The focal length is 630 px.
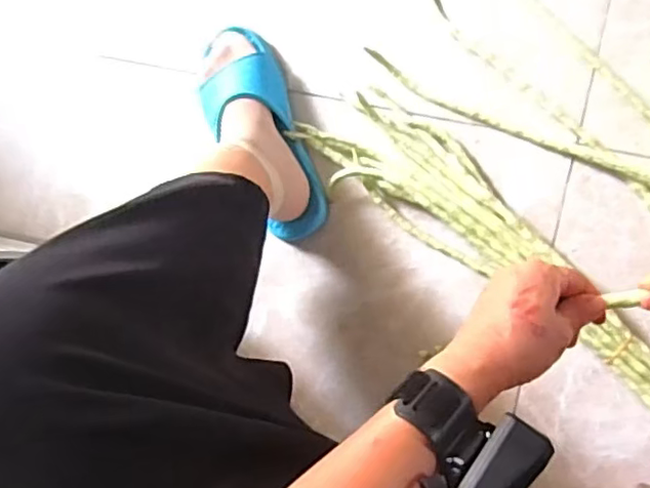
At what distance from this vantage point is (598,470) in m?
0.63

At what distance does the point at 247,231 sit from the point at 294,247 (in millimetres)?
172

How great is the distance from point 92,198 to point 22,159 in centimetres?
10.5

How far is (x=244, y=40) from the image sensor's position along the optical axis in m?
0.74

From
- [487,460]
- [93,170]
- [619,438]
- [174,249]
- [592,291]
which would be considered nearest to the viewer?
[487,460]

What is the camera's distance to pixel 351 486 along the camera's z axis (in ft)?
1.05

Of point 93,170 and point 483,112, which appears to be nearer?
point 483,112

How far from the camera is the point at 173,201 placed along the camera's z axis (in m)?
0.49

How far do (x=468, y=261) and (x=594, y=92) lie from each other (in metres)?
0.23

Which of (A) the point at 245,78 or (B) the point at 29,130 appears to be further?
(B) the point at 29,130

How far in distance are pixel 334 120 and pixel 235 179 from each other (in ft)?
0.63

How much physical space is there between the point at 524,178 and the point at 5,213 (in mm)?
648

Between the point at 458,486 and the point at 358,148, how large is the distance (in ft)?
1.46

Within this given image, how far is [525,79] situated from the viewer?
68.3cm

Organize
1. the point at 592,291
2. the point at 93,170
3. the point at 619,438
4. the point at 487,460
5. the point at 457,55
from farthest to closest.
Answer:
the point at 93,170 > the point at 457,55 > the point at 619,438 > the point at 592,291 > the point at 487,460

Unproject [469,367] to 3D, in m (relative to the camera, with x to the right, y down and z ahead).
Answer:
(0.086, 0.073, 0.356)

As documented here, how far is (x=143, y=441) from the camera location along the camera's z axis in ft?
1.11

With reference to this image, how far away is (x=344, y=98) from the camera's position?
0.74m

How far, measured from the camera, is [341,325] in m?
0.73

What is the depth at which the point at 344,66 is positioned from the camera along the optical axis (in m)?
0.74

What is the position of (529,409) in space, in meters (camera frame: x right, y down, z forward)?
(0.228, 0.183, 0.658)

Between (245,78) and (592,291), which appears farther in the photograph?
(245,78)

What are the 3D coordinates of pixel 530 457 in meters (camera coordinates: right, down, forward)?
(0.115, 0.119, 0.328)
